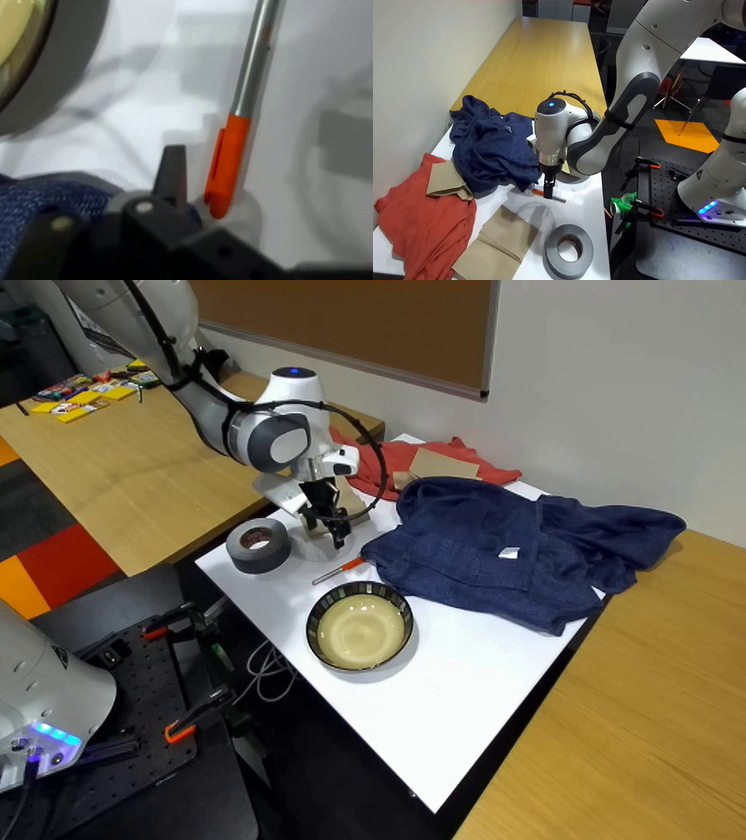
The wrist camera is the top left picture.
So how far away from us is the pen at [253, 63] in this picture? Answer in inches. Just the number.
9.5
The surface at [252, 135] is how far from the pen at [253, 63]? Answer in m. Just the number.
0.044
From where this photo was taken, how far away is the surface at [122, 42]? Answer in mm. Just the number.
248
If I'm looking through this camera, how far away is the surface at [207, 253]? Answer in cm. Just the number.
9.3
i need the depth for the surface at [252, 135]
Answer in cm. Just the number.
26.4
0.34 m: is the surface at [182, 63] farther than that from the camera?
no
